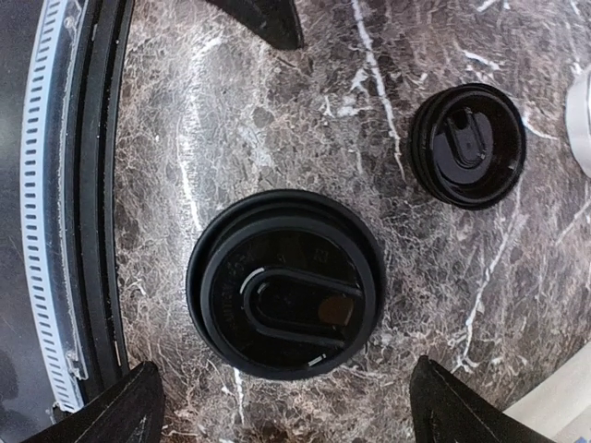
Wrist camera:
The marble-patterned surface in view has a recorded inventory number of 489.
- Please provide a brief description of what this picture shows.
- The picture shows two round black lid-like objects of different sizes on a dark, marble-patterned surface with pale veins, with dark gripper parts visible at the edges.
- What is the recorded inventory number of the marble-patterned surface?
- The recorded inventory number of the marble-patterned surface is 489.
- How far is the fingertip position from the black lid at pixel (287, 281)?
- About 40 millimetres straight-line.
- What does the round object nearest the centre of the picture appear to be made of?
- It appears to be made of glossy plastic.
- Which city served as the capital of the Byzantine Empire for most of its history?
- Constantinople served as the capital of the Byzantine Empire for most of its history.
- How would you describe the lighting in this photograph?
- Fairly bright, with visible reflections.
